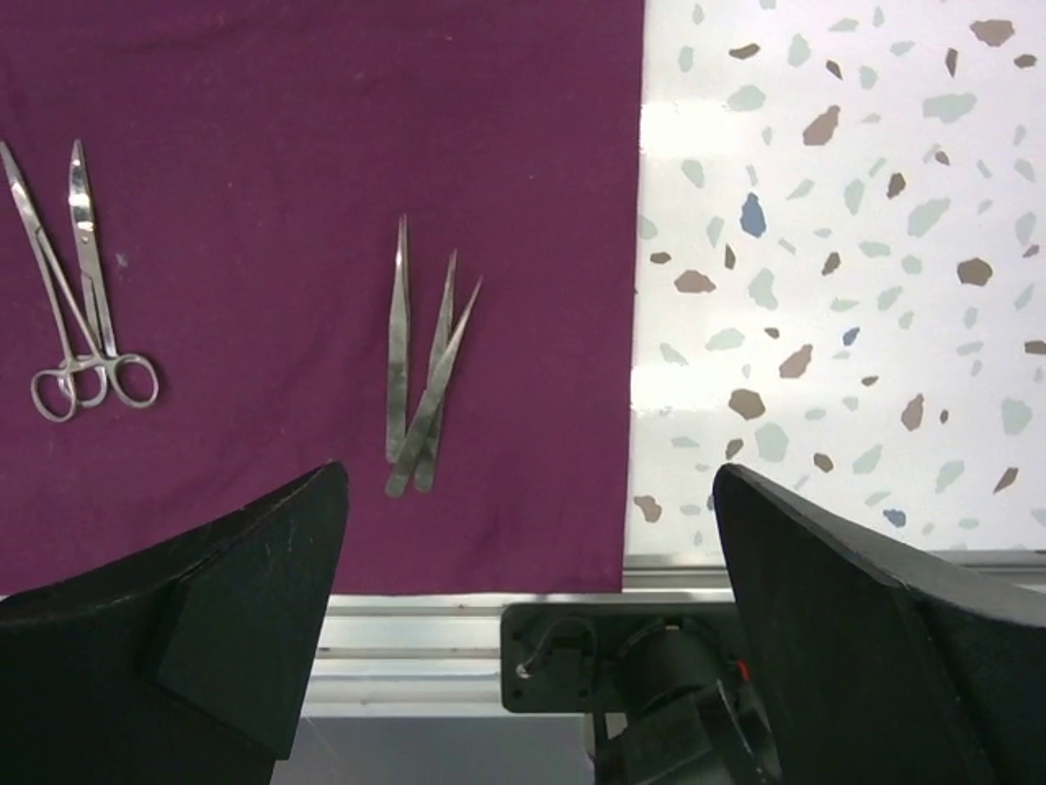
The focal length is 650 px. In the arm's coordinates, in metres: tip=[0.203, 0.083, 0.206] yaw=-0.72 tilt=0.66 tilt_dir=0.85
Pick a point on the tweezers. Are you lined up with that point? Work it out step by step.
Tweezers: pixel (412, 448)
Where the gripper would land if lowered vertically: (534, 358)
Offset right in the image ~ -0.067 m
Offset up in the image ~ -0.049 m
Image right, in the arm's axes = (cos(yaw), sin(yaw)) = (cos(-0.72), sin(-0.72)) = (0.752, -0.659)
Image up, in the arm's axes = (-sin(yaw), cos(yaw)) = (0.659, 0.752)
Move = offset right * image right + offset up * image up = -0.067 * (0.752, -0.659) + (-0.049) * (0.659, 0.752) = (-0.083, 0.007) m
Goal = tip + move = (0.203, 0.083) + (-0.083, 0.007) = (0.120, 0.090) m
Distance to move = sqrt((-0.083)**2 + 0.007**2) = 0.083 m
Lined up (within 0.02 m)? 0.083 >= 0.02, so no
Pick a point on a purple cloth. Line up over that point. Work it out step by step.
Purple cloth: pixel (263, 134)
Where the gripper would land if lowered vertically: (534, 358)
Offset right in the image ~ -0.133 m
Offset up in the image ~ 0.111 m
Image right, in the arm's axes = (cos(yaw), sin(yaw)) = (cos(-0.72), sin(-0.72)) = (0.752, -0.659)
Image up, in the arm's axes = (-sin(yaw), cos(yaw)) = (0.659, 0.752)
Move = offset right * image right + offset up * image up = -0.133 * (0.752, -0.659) + 0.111 * (0.659, 0.752) = (-0.027, 0.171) m
Goal = tip + move = (0.203, 0.083) + (-0.027, 0.171) = (0.176, 0.254) m
Distance to move = sqrt((-0.027)**2 + 0.171**2) = 0.173 m
Already lined up (within 0.02 m)? 0.173 >= 0.02, so no
